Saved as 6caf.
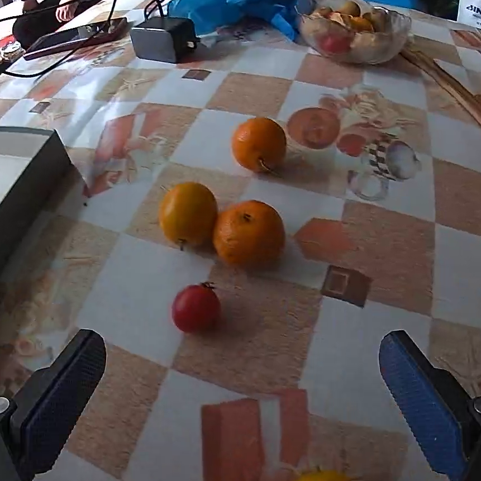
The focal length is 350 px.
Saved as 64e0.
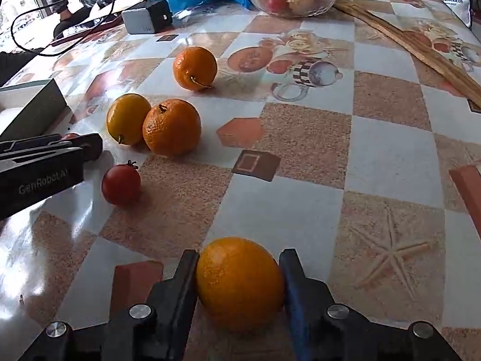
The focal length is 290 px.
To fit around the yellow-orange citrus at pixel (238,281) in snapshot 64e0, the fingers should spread 31 mm.
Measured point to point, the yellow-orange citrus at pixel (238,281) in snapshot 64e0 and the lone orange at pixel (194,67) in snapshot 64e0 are 166 mm apart.
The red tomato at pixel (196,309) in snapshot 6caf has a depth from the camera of 160 mm.
